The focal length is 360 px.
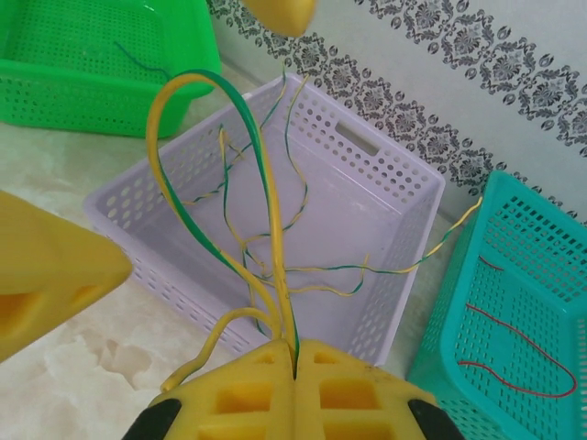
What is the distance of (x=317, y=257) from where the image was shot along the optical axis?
41.5 centimetres

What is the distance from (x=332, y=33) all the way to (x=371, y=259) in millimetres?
334

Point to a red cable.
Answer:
(521, 334)

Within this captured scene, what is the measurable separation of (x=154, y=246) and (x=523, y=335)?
460 mm

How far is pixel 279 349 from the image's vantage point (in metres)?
0.084

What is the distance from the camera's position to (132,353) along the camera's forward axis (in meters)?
0.289

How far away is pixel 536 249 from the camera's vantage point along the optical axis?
20.11 inches

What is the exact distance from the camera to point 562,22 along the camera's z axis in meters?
0.401

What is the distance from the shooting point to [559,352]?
470mm

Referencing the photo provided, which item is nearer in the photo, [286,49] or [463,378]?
[463,378]

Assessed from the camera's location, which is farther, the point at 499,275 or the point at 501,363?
the point at 499,275

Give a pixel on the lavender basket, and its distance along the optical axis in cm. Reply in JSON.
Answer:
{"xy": [404, 230], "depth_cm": 45.8}

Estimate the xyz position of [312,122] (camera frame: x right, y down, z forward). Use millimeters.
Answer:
(26, -141, 502)

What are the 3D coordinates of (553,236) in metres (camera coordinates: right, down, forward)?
(0.358, 0.017, 0.492)

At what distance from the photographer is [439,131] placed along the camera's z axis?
1.738 ft

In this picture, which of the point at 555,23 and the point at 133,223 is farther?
the point at 555,23

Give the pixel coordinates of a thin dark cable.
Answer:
(137, 62)

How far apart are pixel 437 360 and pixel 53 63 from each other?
1.753ft

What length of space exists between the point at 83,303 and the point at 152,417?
30 mm

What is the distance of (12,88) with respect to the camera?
31.9cm
